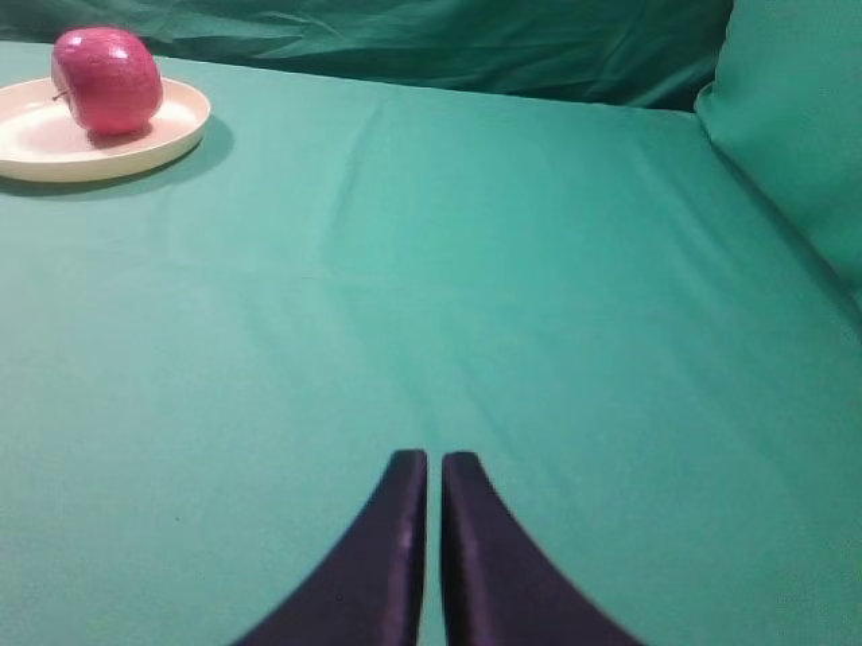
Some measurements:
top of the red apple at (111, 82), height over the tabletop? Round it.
Its top is 8cm up.
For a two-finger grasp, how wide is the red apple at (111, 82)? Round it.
Probably around 7cm.
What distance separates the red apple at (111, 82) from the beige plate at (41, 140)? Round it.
It's about 9cm.
